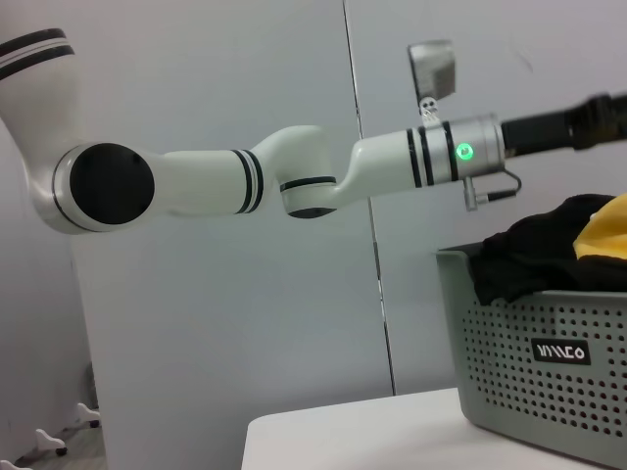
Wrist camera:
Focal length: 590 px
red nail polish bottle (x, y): No red nail polish bottle in this image
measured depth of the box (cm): 56.2
